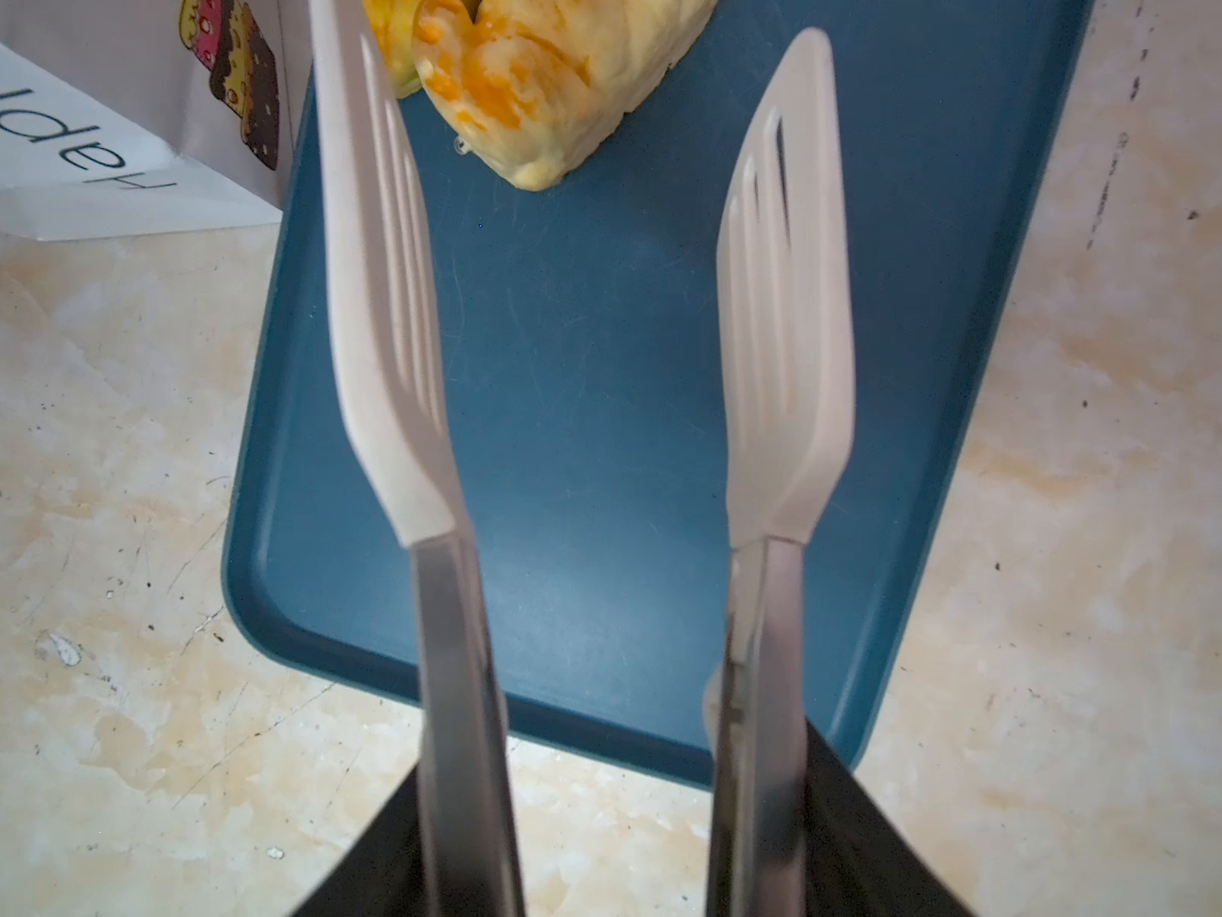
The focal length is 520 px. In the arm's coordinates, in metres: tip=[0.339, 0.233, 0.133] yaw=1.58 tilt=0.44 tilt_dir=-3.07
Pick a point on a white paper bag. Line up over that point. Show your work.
White paper bag: at (72, 119)
Spot straight below the gripper: (622, 571)
Error right in the image ≈ -0.143 m
Error up in the image ≈ 0.129 m
Image right, in the arm's axes = (cos(yaw), sin(yaw)) = (cos(1.58), sin(1.58)) = (-0.009, 1.000)
Image up, in the arm's axes = (-sin(yaw), cos(yaw)) = (-1.000, -0.009)
Move = error right * image right + error up * image up = -0.143 * (-0.009, 1.000) + 0.129 * (-1.000, -0.009) = (-0.128, -0.144) m
Goal = tip + move = (0.339, 0.233) + (-0.128, -0.144) = (0.211, 0.089) m
Distance to move = sqrt((-0.128)^2 + (-0.144)^2) = 0.193 m
Already lined up (within 0.02 m)? 0.193 >= 0.02, so no
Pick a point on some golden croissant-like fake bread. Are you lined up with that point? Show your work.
Golden croissant-like fake bread: at (536, 74)
Spot straight below the gripper: (622, 571)
Error right in the image ≈ -0.026 m
Error up in the image ≈ 0.154 m
Image right, in the arm's axes = (cos(yaw), sin(yaw)) = (cos(1.58), sin(1.58)) = (-0.009, 1.000)
Image up, in the arm's axes = (-sin(yaw), cos(yaw)) = (-1.000, -0.009)
Move = error right * image right + error up * image up = -0.026 * (-0.009, 1.000) + 0.154 * (-1.000, -0.009) = (-0.154, -0.027) m
Goal = tip + move = (0.339, 0.233) + (-0.154, -0.027) = (0.185, 0.206) m
Distance to move = sqrt((-0.154)^2 + (-0.027)^2) = 0.156 m
Lined up (within 0.02 m)? 0.156 >= 0.02, so no
